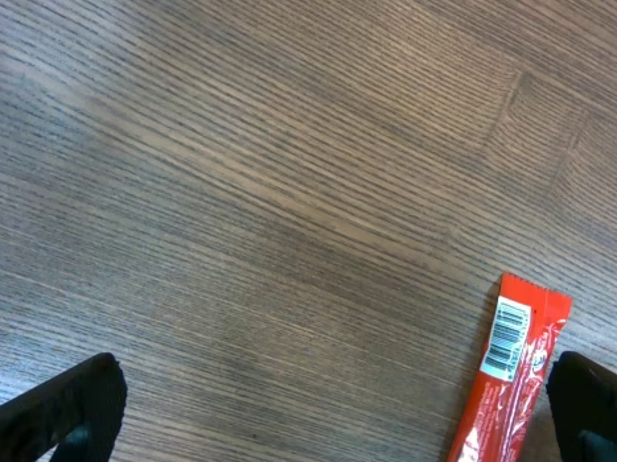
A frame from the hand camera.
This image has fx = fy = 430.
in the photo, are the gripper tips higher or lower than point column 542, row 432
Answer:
higher
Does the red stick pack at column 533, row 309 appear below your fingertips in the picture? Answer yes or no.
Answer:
no
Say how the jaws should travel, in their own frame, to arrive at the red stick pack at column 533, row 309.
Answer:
right: 8.3 cm, down: 4.0 cm, forward: 7.7 cm
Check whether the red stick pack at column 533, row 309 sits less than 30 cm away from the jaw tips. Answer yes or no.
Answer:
yes
